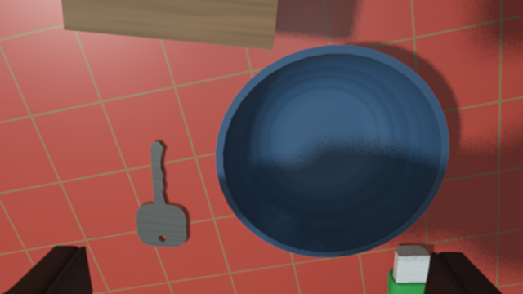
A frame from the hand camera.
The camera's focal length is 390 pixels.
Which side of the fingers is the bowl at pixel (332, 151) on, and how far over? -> 3.3 cm right
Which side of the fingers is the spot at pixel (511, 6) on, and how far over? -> 10.3 cm right
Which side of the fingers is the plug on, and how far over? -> 7.5 cm right
